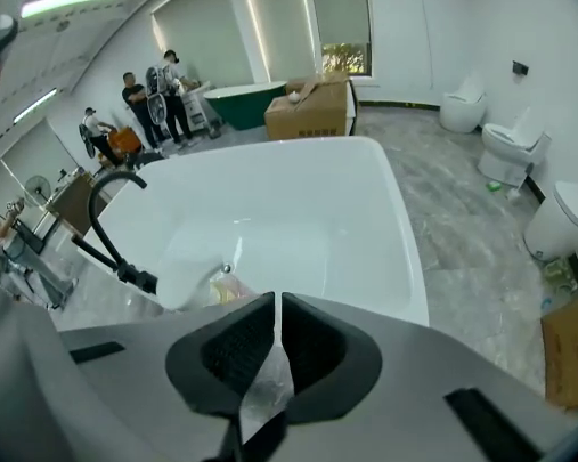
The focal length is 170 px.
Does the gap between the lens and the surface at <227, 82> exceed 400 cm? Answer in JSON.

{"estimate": false}

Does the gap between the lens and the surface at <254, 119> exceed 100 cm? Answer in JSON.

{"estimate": true}

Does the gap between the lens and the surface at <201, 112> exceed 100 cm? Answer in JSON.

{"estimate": true}

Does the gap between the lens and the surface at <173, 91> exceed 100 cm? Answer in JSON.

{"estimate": true}

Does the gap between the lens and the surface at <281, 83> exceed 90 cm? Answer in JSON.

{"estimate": true}

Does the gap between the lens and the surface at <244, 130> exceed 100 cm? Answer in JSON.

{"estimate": true}

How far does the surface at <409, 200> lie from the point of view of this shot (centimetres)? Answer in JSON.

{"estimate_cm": 107}

